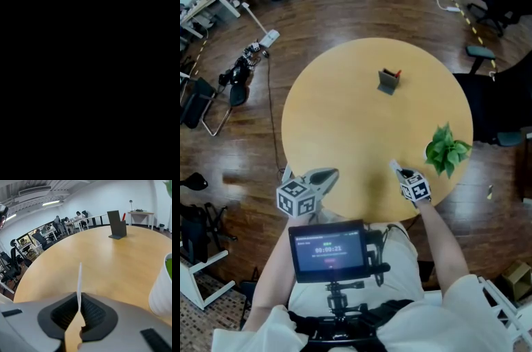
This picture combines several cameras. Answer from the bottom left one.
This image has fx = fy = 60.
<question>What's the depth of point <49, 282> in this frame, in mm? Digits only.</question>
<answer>233</answer>
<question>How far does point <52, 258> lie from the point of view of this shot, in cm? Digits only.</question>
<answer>37.5</answer>
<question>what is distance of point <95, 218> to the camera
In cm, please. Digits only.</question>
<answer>352.0</answer>
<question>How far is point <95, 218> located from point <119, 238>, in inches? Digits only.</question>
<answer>169.5</answer>
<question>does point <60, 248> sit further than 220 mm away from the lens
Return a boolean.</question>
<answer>true</answer>
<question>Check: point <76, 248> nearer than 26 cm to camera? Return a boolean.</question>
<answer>false</answer>
